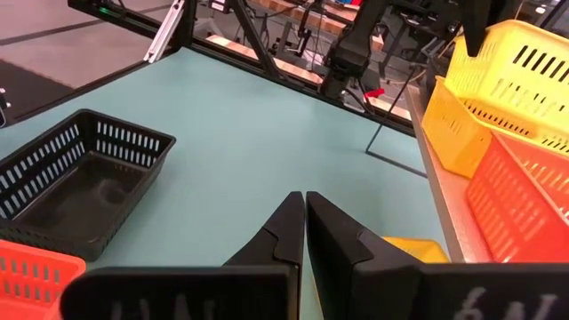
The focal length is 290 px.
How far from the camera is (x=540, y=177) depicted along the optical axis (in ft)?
0.771

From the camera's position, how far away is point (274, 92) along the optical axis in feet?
2.100

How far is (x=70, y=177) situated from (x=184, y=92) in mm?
258

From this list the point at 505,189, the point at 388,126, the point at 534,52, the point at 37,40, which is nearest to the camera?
the point at 505,189

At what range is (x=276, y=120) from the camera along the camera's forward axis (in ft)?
1.791

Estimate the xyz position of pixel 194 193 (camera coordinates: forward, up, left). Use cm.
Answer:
(35.1, -4.0, 10.8)

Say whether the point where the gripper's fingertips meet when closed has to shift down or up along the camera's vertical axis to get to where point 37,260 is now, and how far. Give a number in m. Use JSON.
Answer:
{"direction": "down", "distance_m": 0.052}

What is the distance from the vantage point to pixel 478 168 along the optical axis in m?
0.234

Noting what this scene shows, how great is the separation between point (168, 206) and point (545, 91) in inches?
15.29

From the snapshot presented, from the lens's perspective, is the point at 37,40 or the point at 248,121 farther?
the point at 37,40

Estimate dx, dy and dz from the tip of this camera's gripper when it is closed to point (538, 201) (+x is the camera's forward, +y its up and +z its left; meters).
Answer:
(0.058, -0.006, -0.139)

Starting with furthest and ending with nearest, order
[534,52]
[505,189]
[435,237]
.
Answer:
[435,237]
[534,52]
[505,189]

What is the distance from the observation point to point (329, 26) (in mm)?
1590

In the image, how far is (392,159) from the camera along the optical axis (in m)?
0.564

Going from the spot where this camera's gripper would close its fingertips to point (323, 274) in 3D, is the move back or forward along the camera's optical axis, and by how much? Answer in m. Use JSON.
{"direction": "back", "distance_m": 0.027}

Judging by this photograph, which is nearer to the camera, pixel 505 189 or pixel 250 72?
pixel 505 189

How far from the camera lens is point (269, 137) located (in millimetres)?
497

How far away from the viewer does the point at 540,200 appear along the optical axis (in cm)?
16.5

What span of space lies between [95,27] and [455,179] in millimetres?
3123

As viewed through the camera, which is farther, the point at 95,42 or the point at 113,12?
the point at 95,42

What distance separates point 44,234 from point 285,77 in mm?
544

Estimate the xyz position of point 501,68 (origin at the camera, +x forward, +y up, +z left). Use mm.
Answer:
(248, 80, -189)

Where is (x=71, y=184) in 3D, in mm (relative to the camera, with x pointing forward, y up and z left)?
(308, -26, 228)

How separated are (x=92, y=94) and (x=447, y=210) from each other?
1.615ft

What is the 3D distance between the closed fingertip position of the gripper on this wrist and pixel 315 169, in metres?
0.358

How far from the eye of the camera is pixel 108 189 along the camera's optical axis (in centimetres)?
31.8

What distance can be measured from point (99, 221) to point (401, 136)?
60.0cm
